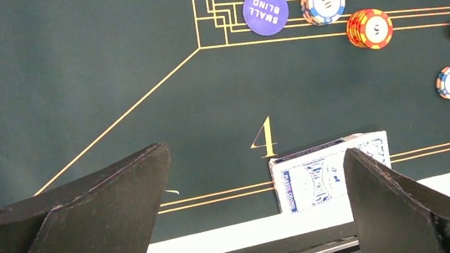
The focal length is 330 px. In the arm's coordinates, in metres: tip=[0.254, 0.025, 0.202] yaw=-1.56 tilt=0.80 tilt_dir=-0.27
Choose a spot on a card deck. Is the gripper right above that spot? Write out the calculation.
Card deck: pixel (330, 172)
Spot straight below the gripper: (211, 109)
Offset right in the image ≈ 0.126 m
Offset up in the image ≈ -0.069 m
Image right, in the arm's axes = (cos(yaw), sin(yaw)) = (cos(-1.56), sin(-1.56)) = (0.011, -1.000)
Image up, in the arm's axes = (-sin(yaw), cos(yaw)) = (1.000, 0.011)
Move = offset right × image right + offset up × image up = 0.126 × (0.011, -1.000) + (-0.069) × (1.000, 0.011) = (-0.068, -0.127) m
Target = tip + move = (0.254, 0.025) + (-0.068, -0.127) = (0.186, -0.102) m
Distance to move = √((-0.068)² + (-0.127)²) = 0.144 m
Lined up (within 0.02 m)? 0.144 ≥ 0.02, so no
